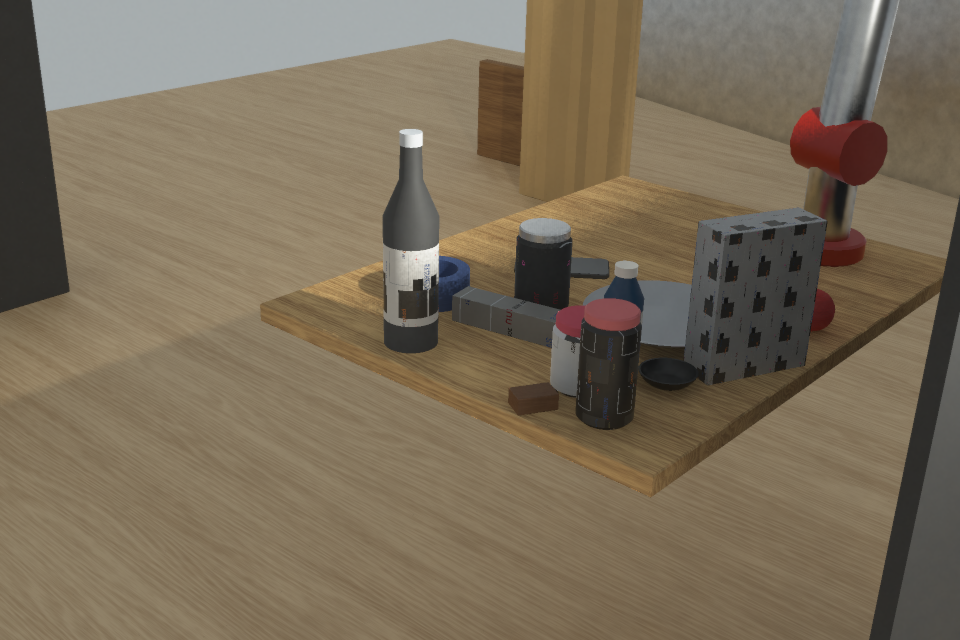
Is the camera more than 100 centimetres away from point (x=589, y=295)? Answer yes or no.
Yes
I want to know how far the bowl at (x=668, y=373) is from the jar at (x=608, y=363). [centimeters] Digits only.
20
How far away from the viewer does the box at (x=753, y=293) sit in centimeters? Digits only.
148
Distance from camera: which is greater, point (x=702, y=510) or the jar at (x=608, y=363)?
point (x=702, y=510)
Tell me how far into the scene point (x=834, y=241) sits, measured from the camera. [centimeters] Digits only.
193
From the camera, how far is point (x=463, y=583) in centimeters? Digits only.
232
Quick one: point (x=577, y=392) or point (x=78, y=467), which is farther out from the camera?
point (x=78, y=467)
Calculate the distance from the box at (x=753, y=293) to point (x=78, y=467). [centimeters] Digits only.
181
